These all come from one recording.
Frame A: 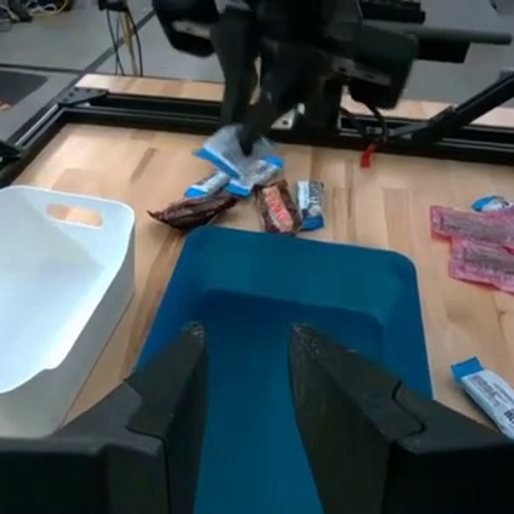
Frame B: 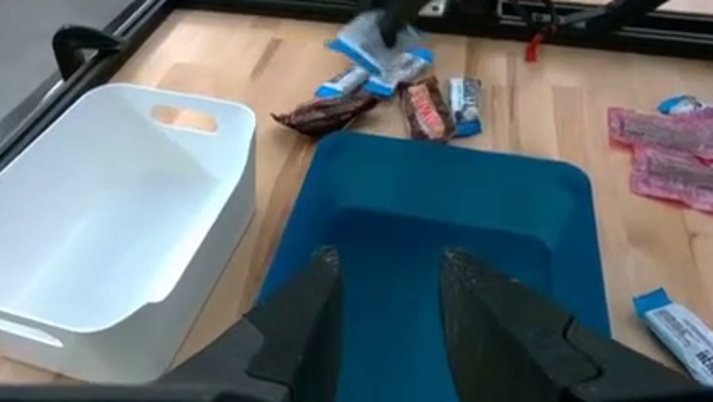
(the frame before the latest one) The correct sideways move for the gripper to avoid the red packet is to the left.
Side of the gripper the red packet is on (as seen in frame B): right
